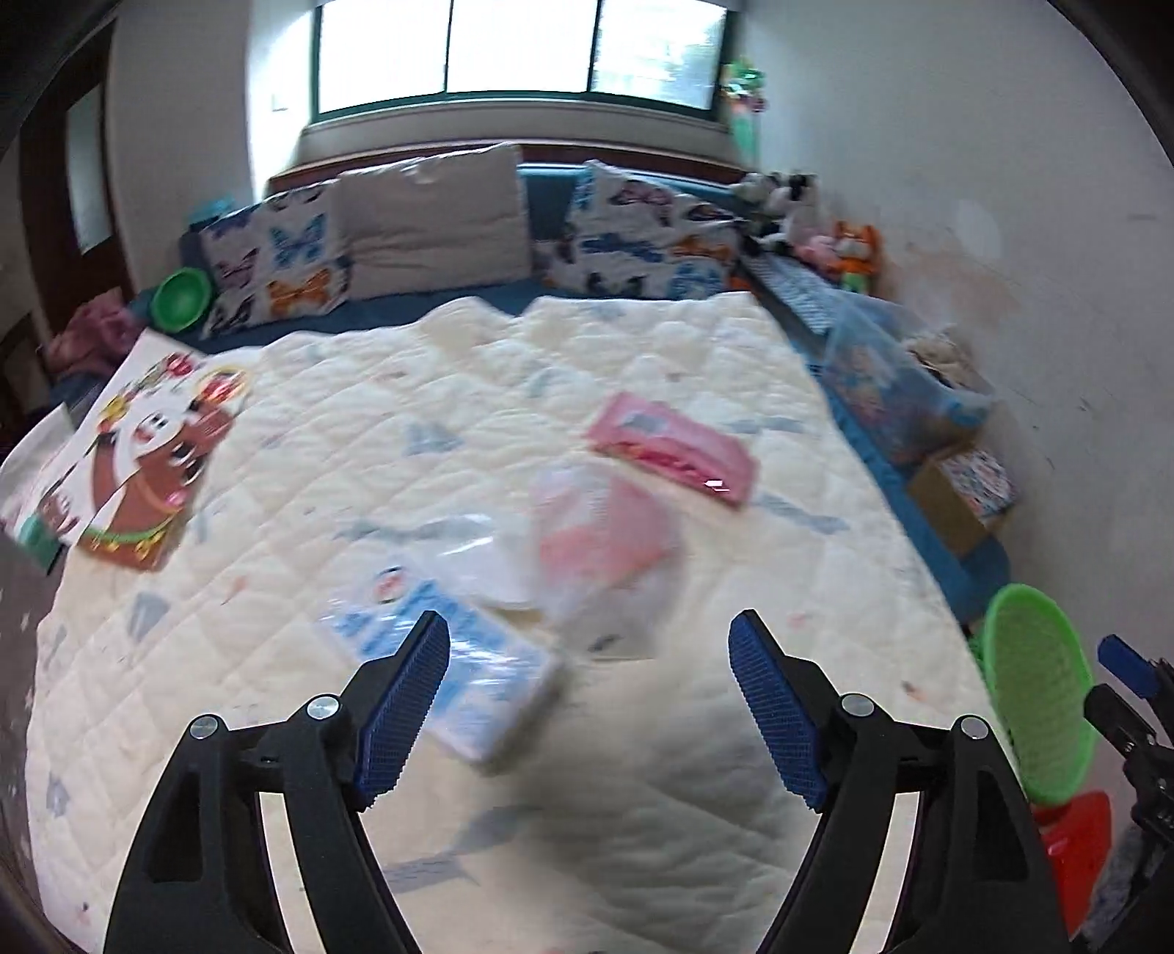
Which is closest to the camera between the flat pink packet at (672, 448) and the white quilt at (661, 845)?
white quilt
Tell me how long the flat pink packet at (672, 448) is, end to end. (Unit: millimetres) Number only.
127
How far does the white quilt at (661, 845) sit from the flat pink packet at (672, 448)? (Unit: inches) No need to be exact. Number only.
10
